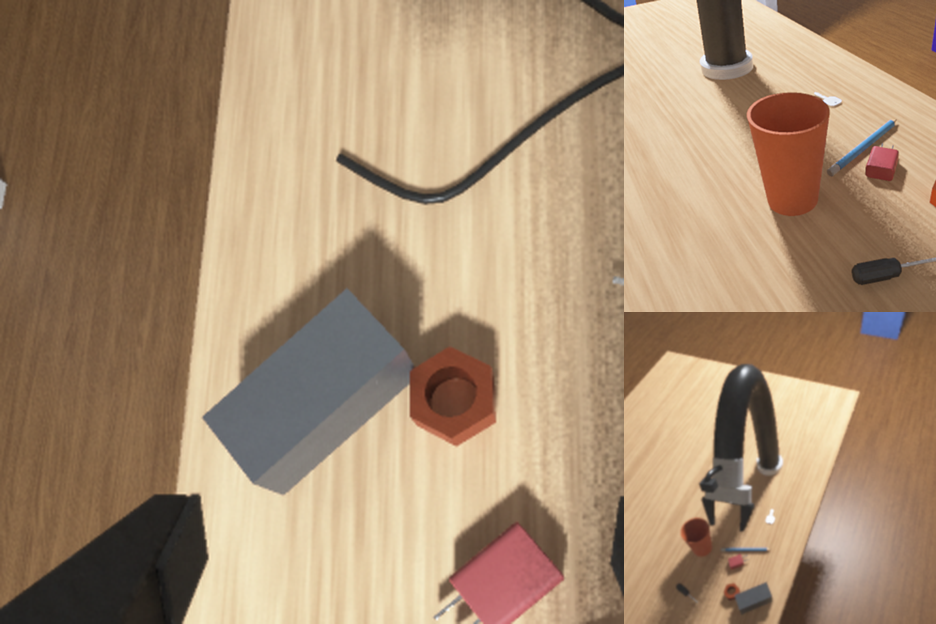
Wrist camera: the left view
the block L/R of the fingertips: left
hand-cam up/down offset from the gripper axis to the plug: down by 127 millimetres
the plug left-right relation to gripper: right
